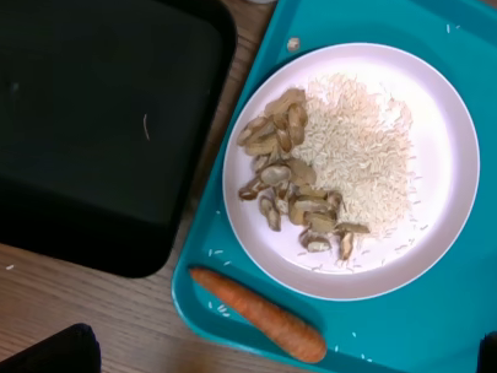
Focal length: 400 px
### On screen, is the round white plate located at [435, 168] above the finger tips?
Yes.

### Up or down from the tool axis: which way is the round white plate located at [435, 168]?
Down.

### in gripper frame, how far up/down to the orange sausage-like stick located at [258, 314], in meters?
Down 0.136 m.

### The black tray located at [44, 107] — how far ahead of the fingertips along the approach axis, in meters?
Roughly 0.198 m.

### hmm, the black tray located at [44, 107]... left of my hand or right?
Left.

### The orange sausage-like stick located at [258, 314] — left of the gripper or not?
Yes.

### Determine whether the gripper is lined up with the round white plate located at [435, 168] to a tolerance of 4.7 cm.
No.

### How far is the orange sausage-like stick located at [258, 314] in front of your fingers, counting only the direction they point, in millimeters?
Roughly 165 mm.

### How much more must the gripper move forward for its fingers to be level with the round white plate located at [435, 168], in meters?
Roughly 0.216 m.

